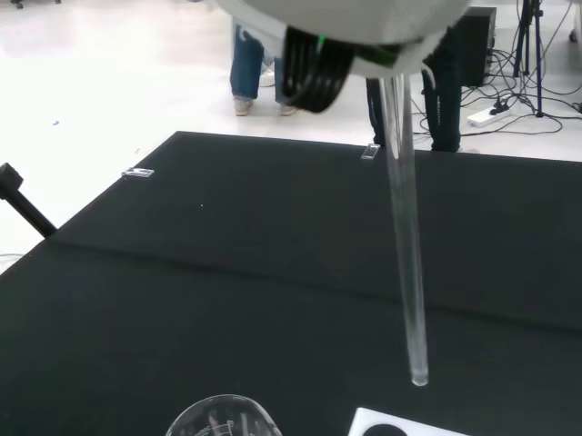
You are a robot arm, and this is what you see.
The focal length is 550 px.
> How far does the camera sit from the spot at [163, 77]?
About 3.402 meters.
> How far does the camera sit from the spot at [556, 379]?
About 0.477 meters.
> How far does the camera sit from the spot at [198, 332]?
About 0.555 meters.
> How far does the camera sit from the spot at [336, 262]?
About 0.632 meters.
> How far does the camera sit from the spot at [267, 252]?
About 0.655 meters.
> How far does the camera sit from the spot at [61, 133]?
About 2.827 meters.
